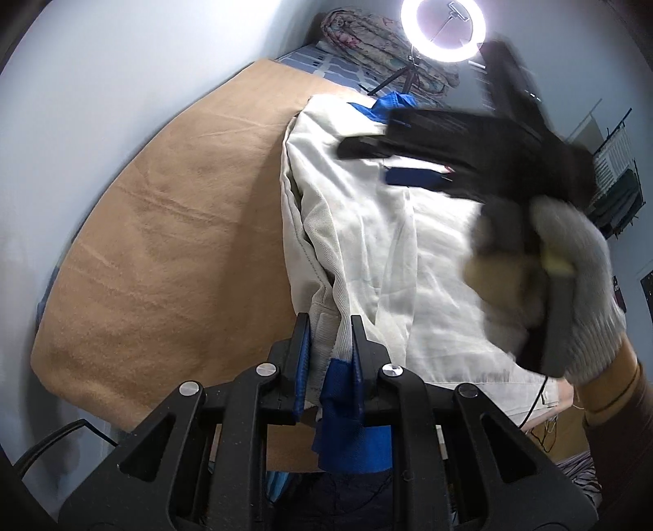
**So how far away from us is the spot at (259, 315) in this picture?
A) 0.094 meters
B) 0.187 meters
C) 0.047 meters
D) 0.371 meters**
B

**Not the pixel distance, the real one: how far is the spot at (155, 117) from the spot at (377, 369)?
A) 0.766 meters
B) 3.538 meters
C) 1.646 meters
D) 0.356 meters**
D

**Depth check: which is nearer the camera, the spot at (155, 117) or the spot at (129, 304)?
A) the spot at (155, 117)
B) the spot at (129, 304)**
B

